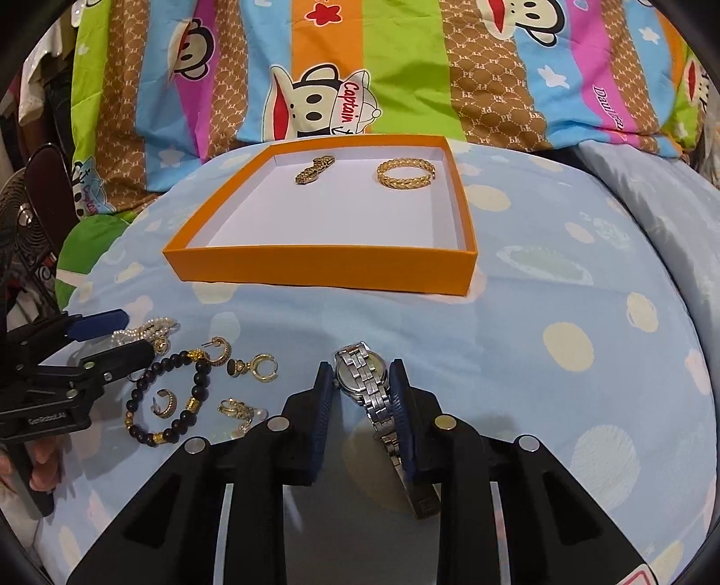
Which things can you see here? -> I can see an open orange box with a white inside, gold jewelry, a beaded bracelet, a wristwatch, black gripper jaws, a spotted light blue cloth and a colorful cartoon fabric.
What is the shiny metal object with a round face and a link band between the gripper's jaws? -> It is a silver wristwatch.
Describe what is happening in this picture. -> Black gripper jaws are positioned around a watch on a spotted blue cloth, with assorted jewelry to the left and an open orange box holding two gold-colored pieces behind it.
Kindly provide the distance between the spot located at (315,169) and the silver watch located at (360,371). (in inches) Round it. -> 9 inches.
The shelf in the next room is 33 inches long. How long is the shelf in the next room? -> 33 inches
closest to cam between the orange box located at (315,265) and the spot located at (315,169)? -> The orange box.
